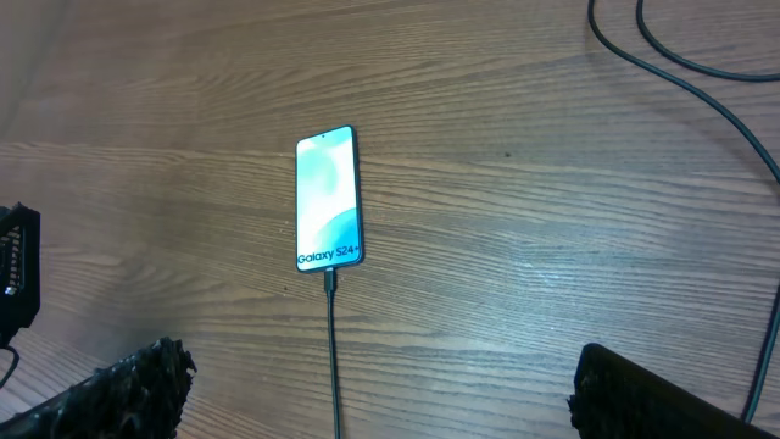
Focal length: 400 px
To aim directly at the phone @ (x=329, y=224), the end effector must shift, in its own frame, down.
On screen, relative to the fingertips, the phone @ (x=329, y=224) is higher.
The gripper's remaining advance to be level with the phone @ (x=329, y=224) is 29.9 cm.
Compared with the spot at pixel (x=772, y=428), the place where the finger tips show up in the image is higher.
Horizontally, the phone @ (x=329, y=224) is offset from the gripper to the left.
